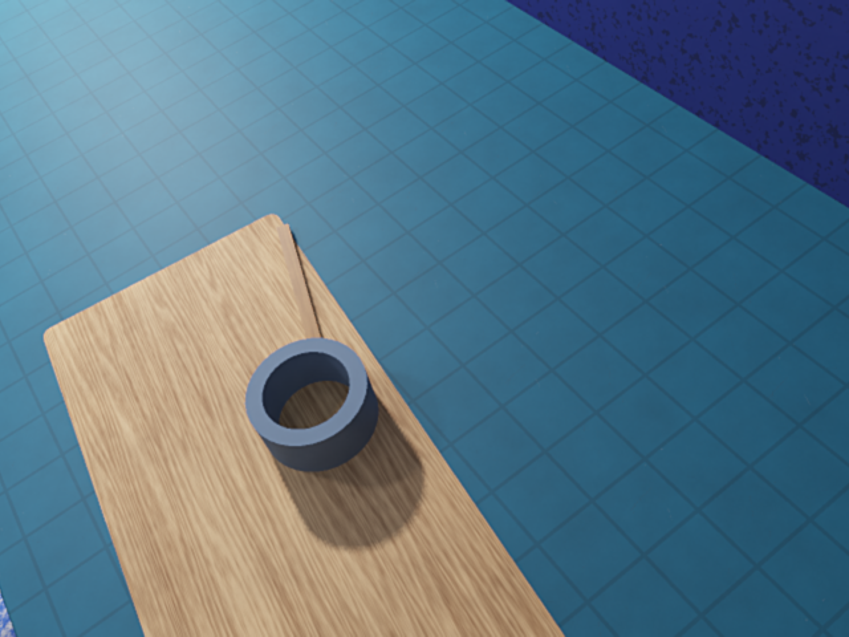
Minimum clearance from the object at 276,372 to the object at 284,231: 0.5 cm
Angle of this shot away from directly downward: 37 deg
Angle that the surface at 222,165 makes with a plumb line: 90 deg
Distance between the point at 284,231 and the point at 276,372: 20.5 cm
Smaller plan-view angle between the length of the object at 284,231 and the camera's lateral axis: 73 deg
